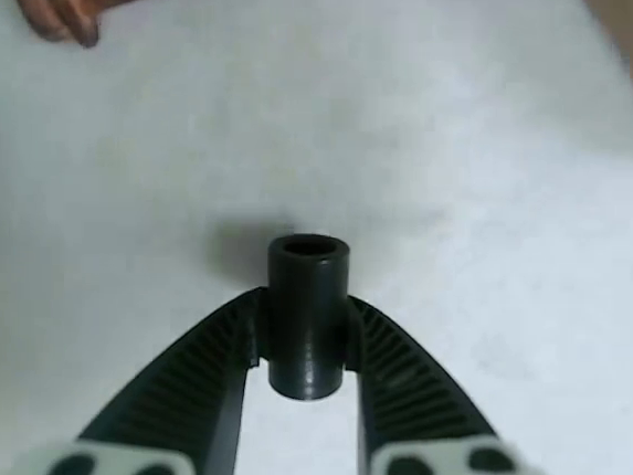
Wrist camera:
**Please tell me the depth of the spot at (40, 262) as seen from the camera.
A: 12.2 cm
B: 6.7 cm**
A

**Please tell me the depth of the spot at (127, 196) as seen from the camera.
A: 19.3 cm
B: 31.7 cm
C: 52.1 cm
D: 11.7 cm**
D

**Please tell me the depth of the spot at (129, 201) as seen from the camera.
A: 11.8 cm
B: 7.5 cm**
A

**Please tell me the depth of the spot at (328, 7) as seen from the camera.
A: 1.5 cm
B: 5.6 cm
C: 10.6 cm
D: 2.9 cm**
C

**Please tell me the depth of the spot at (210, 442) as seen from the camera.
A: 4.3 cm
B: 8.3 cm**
B

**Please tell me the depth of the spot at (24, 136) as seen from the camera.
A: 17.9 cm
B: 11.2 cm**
B

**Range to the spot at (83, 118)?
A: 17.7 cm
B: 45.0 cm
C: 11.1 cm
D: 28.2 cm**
C

